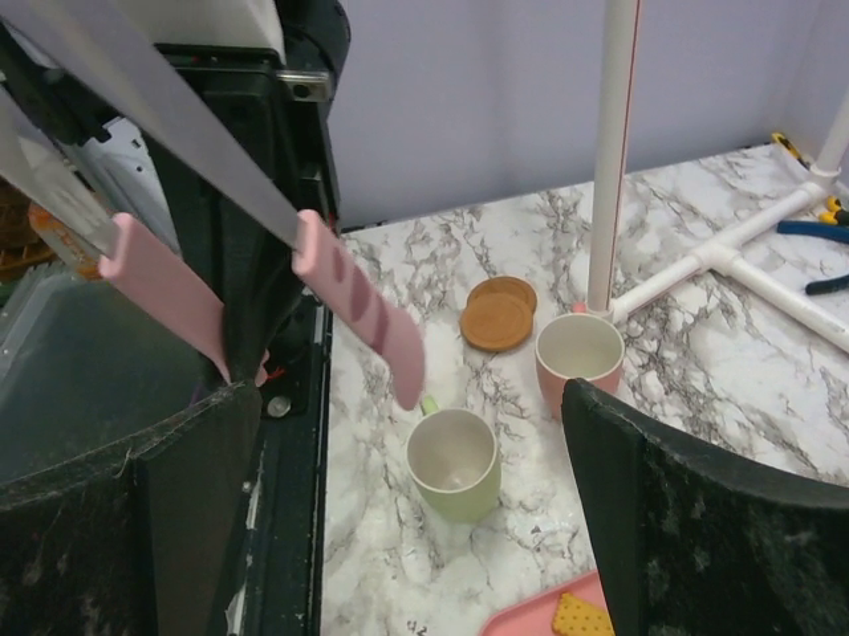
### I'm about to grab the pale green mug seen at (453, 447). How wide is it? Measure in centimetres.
8.6 cm.

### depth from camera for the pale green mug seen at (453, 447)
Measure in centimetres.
50.8 cm.

